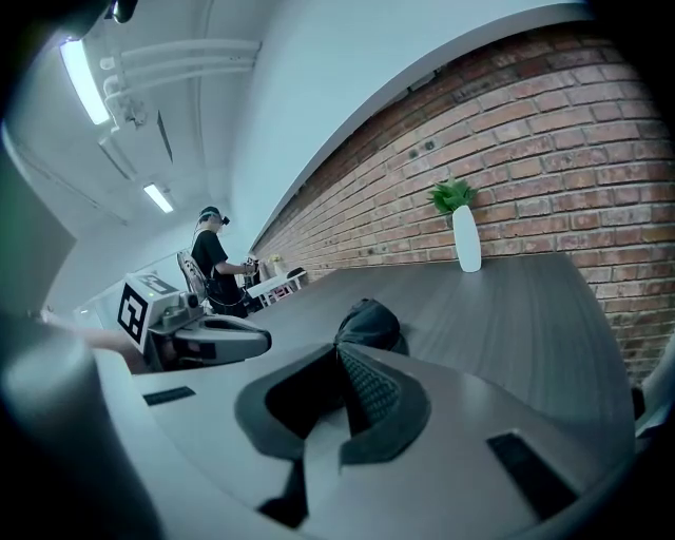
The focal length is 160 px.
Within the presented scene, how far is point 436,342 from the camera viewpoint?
25.9 cm

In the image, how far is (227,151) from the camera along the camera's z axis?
2.090 meters

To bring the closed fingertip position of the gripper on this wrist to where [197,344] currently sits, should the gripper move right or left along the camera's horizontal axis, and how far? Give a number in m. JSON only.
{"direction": "left", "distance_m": 0.142}

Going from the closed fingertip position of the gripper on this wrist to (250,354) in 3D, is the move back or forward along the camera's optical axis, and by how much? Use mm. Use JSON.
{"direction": "forward", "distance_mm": 48}

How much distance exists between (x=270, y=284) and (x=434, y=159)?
1.672 metres

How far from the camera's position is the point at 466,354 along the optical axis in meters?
0.202

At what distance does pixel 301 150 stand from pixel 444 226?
848mm

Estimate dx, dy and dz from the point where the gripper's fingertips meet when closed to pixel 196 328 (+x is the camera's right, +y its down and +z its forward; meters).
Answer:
(-0.162, 0.022, 0.040)

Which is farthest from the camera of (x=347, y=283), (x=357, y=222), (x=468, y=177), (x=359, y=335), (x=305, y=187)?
(x=305, y=187)

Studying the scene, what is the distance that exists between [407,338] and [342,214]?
80.7 cm

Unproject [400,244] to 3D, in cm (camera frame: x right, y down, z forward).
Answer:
(29.5, -10.2, 72.7)

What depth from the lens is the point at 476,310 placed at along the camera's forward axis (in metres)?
0.278

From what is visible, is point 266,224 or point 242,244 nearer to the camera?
point 266,224

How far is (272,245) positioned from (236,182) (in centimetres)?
129.3

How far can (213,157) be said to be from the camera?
2.069 metres

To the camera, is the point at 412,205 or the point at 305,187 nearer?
the point at 412,205

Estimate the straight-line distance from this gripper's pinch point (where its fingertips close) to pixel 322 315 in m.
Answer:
0.464

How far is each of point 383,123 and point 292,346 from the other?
0.905 m

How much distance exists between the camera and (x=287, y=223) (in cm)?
162.3

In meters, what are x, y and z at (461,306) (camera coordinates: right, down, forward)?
(0.289, 0.096, 0.314)

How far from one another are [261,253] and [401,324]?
346.3cm

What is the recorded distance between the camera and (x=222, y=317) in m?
0.198

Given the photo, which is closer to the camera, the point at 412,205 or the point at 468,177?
the point at 468,177

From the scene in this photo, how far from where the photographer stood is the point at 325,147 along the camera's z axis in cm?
68.3

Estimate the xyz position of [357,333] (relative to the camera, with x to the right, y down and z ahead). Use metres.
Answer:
(0.034, 0.122, 0.272)

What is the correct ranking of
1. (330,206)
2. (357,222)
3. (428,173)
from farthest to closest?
(330,206) → (357,222) → (428,173)

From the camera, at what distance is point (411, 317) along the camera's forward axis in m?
0.360
